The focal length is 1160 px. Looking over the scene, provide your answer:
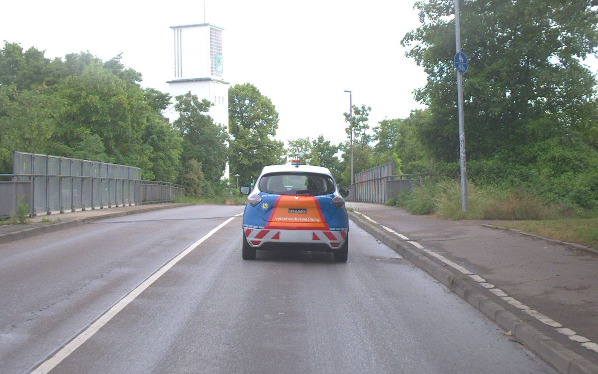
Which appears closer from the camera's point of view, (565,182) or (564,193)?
(564,193)

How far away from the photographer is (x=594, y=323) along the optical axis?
1036 centimetres

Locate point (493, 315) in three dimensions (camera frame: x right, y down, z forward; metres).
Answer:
(1.99, 1.31, 11.90)

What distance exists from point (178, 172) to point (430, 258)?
53973mm

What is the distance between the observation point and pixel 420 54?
4347 centimetres

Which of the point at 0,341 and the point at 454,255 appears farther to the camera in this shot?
the point at 454,255

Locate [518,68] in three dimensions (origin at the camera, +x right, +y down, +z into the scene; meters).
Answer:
(7.40, -3.95, 39.19)

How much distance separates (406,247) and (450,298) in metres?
7.99

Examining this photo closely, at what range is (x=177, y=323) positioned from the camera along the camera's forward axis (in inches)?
438

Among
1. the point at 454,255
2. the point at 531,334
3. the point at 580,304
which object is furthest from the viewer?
the point at 454,255

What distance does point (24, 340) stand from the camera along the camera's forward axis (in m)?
9.96

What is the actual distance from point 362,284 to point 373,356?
5.77 meters

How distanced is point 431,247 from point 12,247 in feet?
25.0

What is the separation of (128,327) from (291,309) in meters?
2.30

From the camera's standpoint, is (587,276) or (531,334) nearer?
(531,334)

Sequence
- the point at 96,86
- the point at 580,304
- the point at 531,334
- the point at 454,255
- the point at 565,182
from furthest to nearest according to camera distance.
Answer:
the point at 96,86 → the point at 565,182 → the point at 454,255 → the point at 580,304 → the point at 531,334

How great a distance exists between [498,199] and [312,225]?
589 inches

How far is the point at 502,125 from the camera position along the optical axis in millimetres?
40649

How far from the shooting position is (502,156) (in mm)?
40153

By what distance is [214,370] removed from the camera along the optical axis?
28.4 ft

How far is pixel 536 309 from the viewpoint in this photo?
11.6 meters

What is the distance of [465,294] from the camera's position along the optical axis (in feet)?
45.9

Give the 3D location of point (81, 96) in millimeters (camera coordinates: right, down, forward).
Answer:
(-11685, -4806, 62585)
